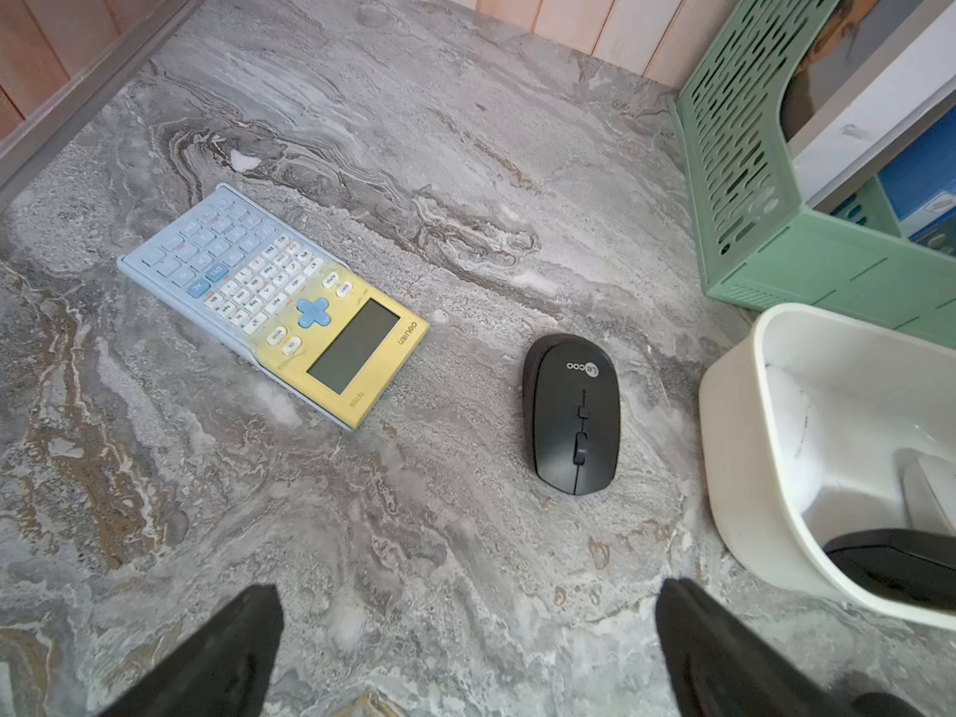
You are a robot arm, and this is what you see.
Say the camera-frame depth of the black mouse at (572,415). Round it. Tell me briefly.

Somewhere near 23 centimeters.

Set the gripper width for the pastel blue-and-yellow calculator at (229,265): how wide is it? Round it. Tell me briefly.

Around 8 centimeters across.

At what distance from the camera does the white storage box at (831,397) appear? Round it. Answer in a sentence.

Its depth is about 31 centimeters.

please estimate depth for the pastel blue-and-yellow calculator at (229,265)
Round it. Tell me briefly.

24 centimeters from the camera.

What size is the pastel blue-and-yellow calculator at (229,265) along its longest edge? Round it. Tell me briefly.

About 16 centimeters.

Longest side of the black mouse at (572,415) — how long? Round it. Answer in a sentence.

I'd say 9 centimeters.

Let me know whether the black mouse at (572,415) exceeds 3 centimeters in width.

yes

